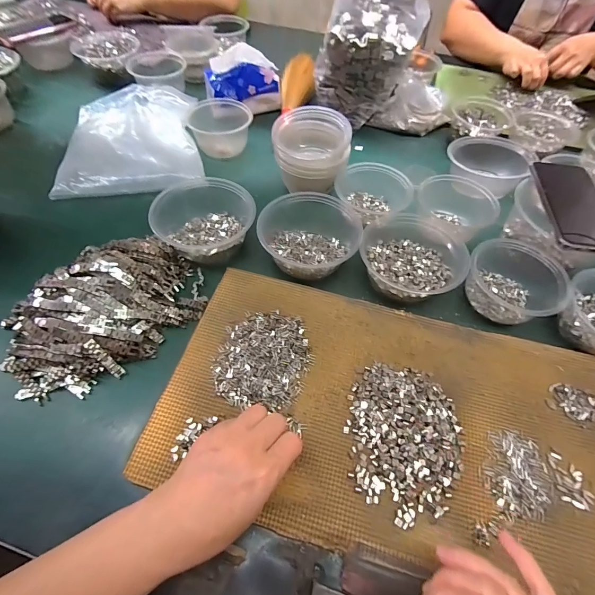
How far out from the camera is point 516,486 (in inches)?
12.32

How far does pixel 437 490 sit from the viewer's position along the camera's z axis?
307 mm

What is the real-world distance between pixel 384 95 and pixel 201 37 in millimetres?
434

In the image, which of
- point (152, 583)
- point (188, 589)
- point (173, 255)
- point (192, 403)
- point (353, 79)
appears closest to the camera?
point (152, 583)

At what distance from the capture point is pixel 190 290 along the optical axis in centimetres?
42.5

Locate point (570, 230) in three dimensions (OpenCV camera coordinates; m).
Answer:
(0.363, -0.088, 0.431)

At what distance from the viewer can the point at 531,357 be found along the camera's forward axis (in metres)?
0.391

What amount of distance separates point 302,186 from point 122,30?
2.321 feet

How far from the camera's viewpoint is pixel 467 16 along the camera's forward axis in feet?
2.596

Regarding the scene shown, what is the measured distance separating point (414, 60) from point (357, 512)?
3.088ft

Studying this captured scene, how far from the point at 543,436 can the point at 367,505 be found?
20.4 cm

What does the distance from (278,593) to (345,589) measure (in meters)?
0.056

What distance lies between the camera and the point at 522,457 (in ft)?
1.075

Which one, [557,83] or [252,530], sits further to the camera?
[557,83]

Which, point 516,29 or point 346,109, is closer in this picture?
point 346,109

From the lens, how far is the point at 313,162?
49.1cm

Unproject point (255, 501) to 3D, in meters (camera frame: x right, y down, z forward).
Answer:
(-0.031, 0.152, 0.241)

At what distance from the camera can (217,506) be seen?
0.231m

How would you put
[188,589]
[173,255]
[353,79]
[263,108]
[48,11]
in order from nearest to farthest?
[188,589], [173,255], [353,79], [263,108], [48,11]

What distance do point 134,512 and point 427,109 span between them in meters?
0.766

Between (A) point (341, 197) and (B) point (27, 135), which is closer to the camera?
(A) point (341, 197)

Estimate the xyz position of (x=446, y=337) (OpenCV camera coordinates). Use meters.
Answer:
(0.186, 0.049, 0.405)

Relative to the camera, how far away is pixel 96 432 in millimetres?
329
